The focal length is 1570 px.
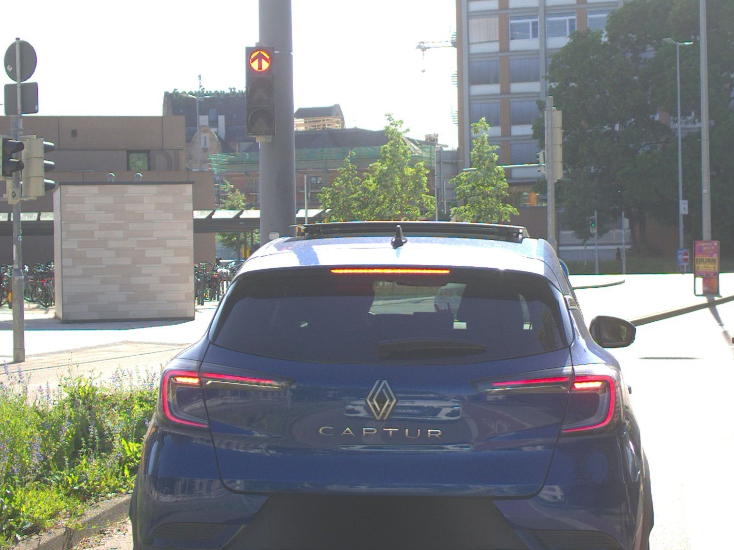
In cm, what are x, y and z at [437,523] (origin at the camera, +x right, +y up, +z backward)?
(22, -79, -501)

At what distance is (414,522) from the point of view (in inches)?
199

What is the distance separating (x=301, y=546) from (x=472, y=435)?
2.09 ft

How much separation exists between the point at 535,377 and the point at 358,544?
0.80 meters

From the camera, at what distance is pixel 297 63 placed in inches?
565

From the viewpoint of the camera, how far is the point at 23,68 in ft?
74.2

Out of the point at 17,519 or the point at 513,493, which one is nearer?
the point at 513,493

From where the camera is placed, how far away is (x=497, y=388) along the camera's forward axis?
16.3 feet

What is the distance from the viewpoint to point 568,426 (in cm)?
499

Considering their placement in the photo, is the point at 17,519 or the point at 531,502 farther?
the point at 17,519

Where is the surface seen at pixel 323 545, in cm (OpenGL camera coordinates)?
(-14, -86, -501)

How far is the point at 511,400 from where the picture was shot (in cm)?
502

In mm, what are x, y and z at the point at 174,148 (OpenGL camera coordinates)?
(-8594, 5631, -70342)

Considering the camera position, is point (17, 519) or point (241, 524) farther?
point (17, 519)

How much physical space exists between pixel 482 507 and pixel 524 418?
1.01 feet

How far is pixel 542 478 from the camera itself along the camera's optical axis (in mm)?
4907

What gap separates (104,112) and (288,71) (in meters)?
56.7

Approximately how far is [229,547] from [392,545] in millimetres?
521

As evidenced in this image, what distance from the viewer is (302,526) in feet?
15.8

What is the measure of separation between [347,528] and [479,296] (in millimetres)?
867

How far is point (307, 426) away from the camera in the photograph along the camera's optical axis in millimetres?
4984
